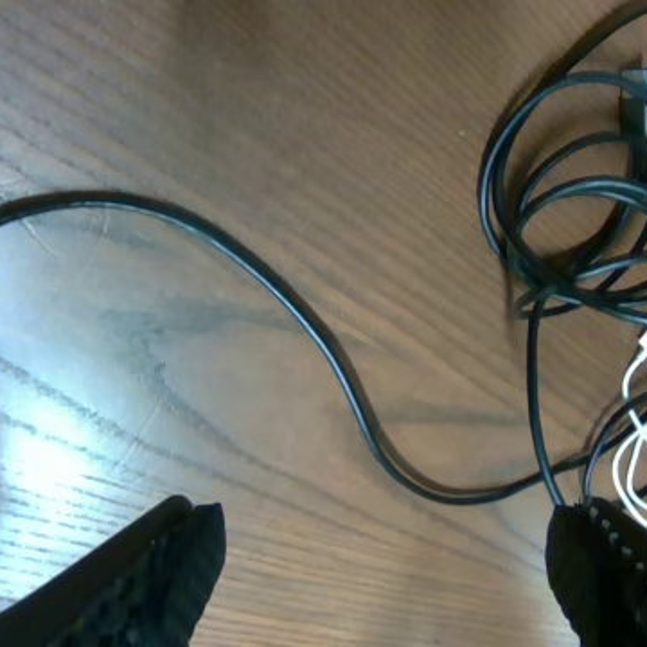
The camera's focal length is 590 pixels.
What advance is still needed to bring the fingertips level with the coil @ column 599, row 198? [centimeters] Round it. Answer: 21 centimeters
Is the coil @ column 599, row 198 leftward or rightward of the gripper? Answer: Right
